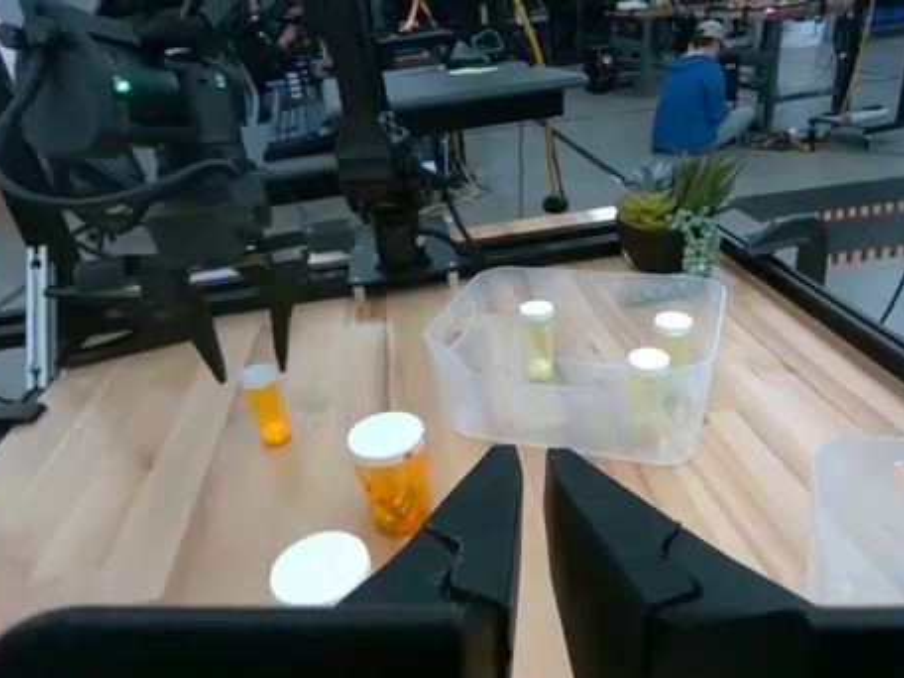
Query: If I'm looking through this camera, how far away is the white cap at pixel <387, 435>?
Options: 7.6 centimeters | 37.1 centimeters | 12.9 centimeters | 21.9 centimeters
Result: 37.1 centimeters
Query: How far off is the bottle at pixel <536, 310> from whoever took this picture?
Options: 50.0 centimeters | 77.7 centimeters
Result: 50.0 centimeters
Query: Teleop here, how wide is the white cap at pixel <387, 435> so I can set the jaws?
Options: 6.7 centimeters | 4.3 centimeters | 10.4 centimeters
Result: 4.3 centimeters
